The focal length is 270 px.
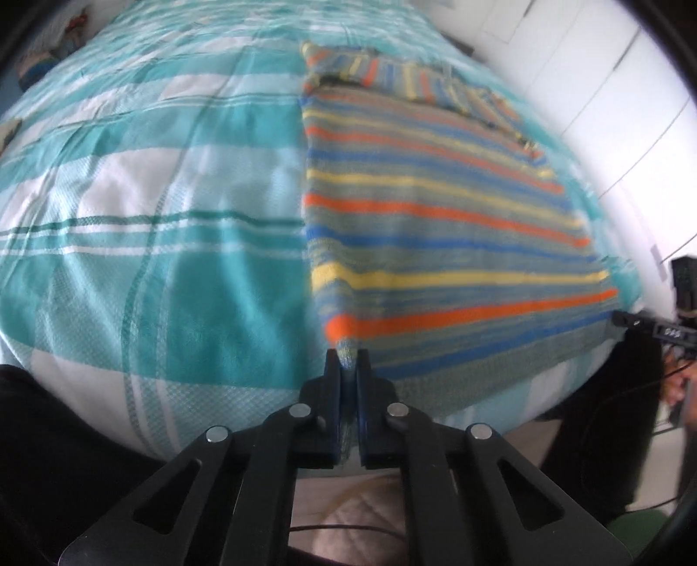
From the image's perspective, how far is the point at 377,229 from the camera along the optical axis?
7.26 inches

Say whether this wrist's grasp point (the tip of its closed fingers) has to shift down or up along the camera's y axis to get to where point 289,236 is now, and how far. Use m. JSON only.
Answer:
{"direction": "up", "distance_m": 0.068}

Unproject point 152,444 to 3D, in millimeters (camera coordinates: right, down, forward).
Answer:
(-105, 85, 99)

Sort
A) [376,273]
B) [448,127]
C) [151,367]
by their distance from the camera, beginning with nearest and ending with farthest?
[151,367], [376,273], [448,127]

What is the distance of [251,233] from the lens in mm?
161

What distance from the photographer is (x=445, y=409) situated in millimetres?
152

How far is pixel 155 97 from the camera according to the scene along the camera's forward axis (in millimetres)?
203

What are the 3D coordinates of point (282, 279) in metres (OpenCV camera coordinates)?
(-0.036, -0.005, 0.153)

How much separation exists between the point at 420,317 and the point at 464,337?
37 mm

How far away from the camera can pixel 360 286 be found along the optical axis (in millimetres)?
163

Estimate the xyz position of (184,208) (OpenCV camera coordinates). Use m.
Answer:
(-0.111, -0.055, 0.156)

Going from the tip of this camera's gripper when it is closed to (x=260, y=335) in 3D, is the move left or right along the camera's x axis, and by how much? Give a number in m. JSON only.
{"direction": "left", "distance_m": 0.044}

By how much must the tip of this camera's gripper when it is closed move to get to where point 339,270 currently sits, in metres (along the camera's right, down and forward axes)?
(-0.003, -0.045, 0.026)

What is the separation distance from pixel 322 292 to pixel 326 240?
0.036 metres

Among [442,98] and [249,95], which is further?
[442,98]

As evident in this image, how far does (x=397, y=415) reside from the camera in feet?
0.244

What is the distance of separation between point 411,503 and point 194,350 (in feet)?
0.405

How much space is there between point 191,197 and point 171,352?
10.8cm

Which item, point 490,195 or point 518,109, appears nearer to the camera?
point 490,195

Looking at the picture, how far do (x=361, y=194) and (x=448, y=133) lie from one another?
0.596ft

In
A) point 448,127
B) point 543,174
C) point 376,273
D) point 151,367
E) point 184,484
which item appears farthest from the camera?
point 543,174

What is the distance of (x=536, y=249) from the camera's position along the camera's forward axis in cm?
23.4

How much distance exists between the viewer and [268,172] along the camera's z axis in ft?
0.610

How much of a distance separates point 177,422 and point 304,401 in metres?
0.086

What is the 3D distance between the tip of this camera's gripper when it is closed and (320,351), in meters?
0.018

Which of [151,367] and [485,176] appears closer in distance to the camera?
[151,367]

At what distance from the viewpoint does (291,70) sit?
0.272 metres
